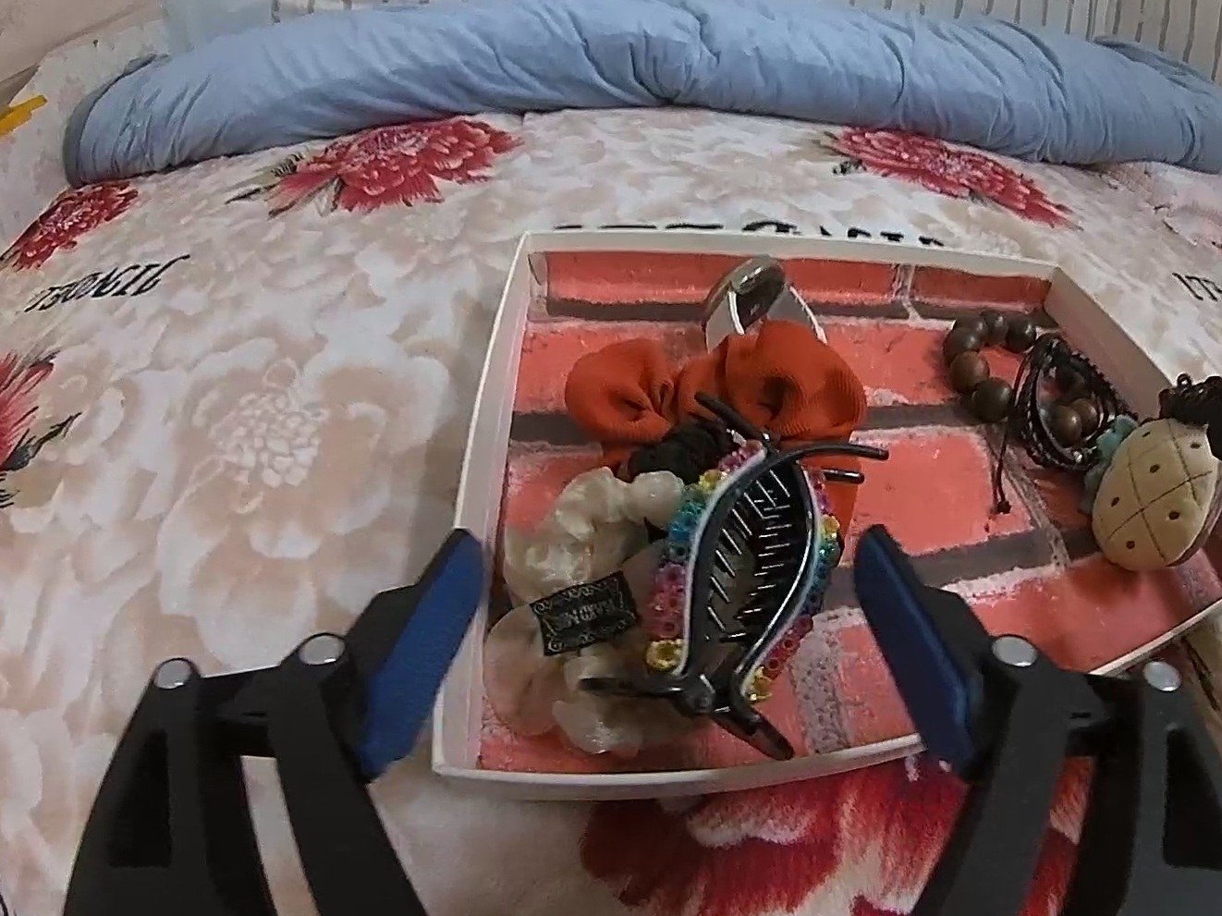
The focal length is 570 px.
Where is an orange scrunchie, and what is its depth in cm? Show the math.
Location: (781, 377)
Endpoints: (567, 408), (854, 375)
Apparent size = sqrt((854 - 567)^2 + (408 - 375)^2) = 289 px
Physical size: about 9.0 cm
Depth = focal length * physical size / apparent size = 570 * 9.0 / 289 = 17.8 cm
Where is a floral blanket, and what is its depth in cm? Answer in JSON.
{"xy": [201, 397], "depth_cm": 20.8}
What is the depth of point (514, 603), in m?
0.150
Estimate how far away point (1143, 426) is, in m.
0.171
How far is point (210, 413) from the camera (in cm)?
20.2
